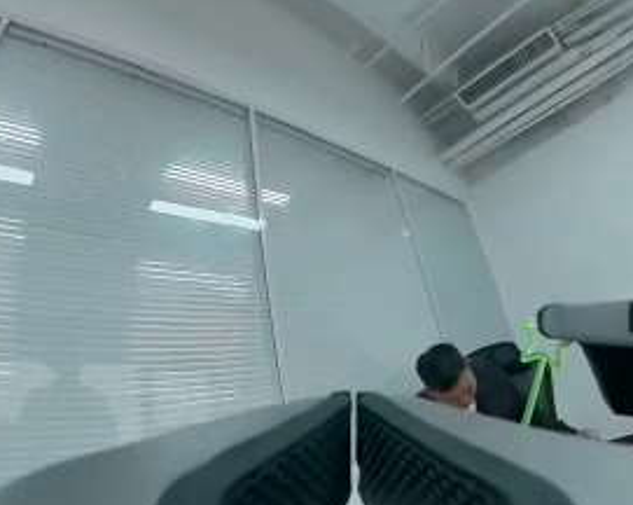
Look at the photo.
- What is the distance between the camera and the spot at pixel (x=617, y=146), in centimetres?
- It's 213.4 centimetres away.
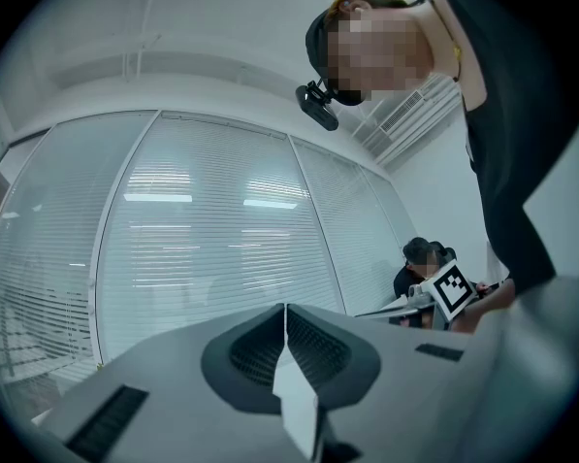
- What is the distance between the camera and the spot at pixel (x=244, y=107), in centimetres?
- It's 110.4 centimetres away.
